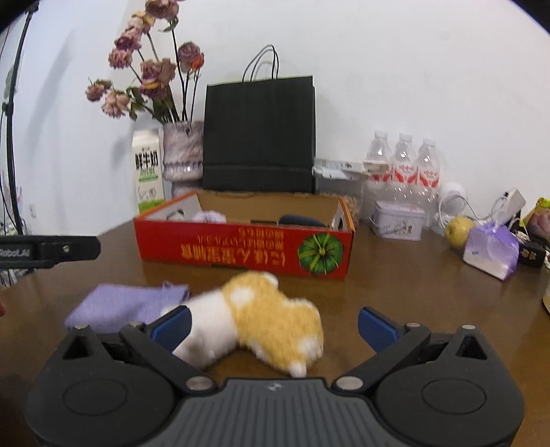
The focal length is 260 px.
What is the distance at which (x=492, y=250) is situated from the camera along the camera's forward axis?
32.4cm

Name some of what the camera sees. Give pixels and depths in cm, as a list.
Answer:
- table (395,295): 29.3 cm
- red box (244,252): 33.8 cm
- plush toy (261,319): 18.3 cm

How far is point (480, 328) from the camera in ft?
0.710

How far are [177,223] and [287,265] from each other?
0.163 metres

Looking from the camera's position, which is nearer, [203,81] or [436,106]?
[436,106]

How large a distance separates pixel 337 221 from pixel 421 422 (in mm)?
453

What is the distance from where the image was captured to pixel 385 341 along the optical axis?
0.097 metres

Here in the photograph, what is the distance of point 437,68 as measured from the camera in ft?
1.381

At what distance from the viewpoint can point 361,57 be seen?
1.537ft

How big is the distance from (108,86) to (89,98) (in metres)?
0.064

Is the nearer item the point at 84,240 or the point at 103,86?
the point at 84,240

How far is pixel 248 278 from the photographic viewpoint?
0.716ft

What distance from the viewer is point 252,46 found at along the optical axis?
51.4 cm

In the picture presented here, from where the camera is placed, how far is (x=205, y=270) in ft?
1.155

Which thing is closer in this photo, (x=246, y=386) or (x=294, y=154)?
(x=246, y=386)

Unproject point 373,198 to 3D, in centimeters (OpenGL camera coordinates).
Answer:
(22.0, 11.1, -53.9)

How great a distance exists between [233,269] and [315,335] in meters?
0.200

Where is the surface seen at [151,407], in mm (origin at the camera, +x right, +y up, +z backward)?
(-27, -35, -43)
